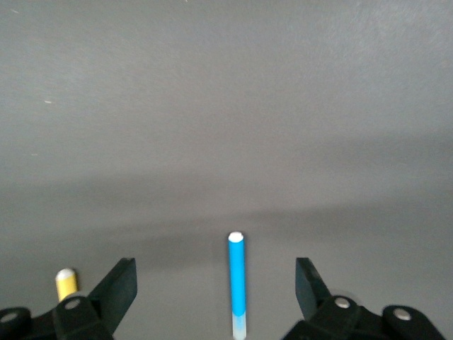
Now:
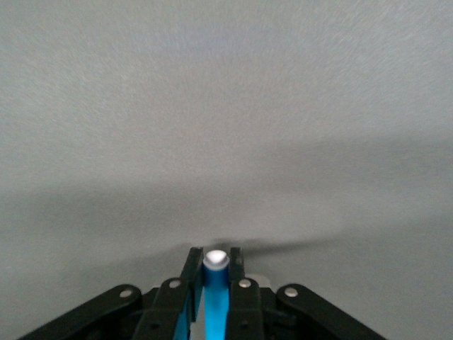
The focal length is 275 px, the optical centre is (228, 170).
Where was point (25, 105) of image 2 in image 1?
[126, 143]
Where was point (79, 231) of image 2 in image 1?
[154, 218]
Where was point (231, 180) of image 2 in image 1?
[247, 190]
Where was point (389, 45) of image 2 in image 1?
[341, 115]
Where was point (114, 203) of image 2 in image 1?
[176, 202]
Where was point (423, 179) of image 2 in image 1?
[361, 191]
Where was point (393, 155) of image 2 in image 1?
[343, 177]
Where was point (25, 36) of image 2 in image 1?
[130, 105]
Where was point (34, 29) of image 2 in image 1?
[135, 101]
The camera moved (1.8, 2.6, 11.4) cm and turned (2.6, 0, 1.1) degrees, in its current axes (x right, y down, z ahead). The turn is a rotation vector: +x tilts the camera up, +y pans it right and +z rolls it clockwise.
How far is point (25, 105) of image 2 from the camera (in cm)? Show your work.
In image 1: (126, 143)
Lens distortion: small
With the camera's turn undone = (126, 143) rotated by (-2.6, 0, -1.1) degrees = (126, 158)
Parallax in x = 126 - 25 = 101 px
Pixels from centre = 126 - 228 = -102 px
Depth = (focal length * move right - pixels from centre * move ahead) / parallax = (275 * 1.8 - (-102) * 11.4) / 101 = (495 - (-1162.8)) / 101 = 1657.8 / 101 = 16.4 cm
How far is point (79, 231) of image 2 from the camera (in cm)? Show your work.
In image 1: (154, 218)
Lens distortion: small
With the camera's turn undone = (154, 218) rotated by (-2.6, 0, -1.1) degrees = (154, 232)
Parallax in x = 154 - 79 = 75 px
Pixels from centre = 154 - 228 = -74 px
Depth = (focal length * move right - pixels from centre * move ahead) / parallax = (275 * 1.8 - (-74) * 11.4) / 75 = (495 - (-843.6)) / 75 = 1338.6 / 75 = 17.8 cm
